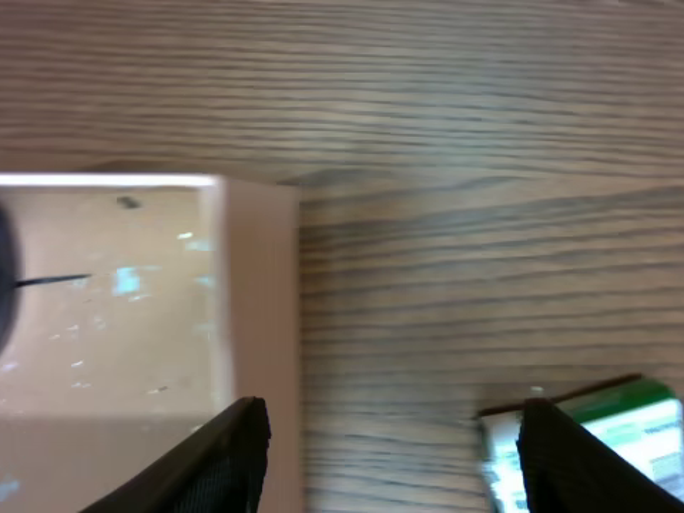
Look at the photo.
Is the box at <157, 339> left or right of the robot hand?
left

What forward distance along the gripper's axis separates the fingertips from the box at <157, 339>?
117 mm

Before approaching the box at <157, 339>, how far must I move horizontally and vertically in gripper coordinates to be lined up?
114 mm left, 62 mm down

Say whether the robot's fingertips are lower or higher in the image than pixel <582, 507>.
higher

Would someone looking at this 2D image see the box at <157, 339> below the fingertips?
no

